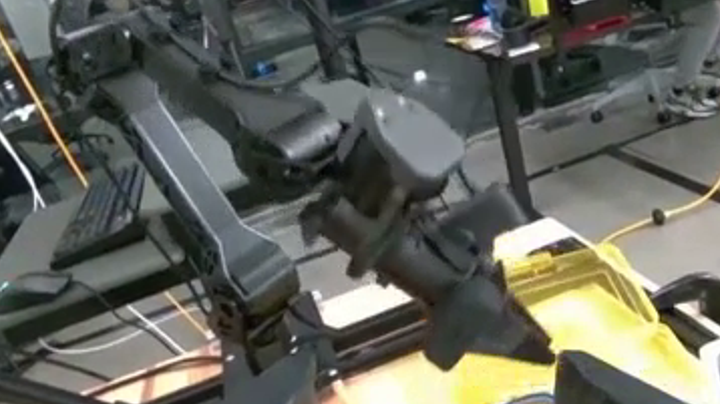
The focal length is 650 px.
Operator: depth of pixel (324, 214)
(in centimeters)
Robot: 47.6
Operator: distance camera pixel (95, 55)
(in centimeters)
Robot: 58.8
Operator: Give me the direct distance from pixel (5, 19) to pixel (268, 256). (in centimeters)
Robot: 331.2
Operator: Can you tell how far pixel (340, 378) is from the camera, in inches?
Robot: 27.0
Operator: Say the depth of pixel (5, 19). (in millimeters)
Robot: 3362
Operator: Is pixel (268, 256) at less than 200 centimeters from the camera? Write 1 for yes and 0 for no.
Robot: 1
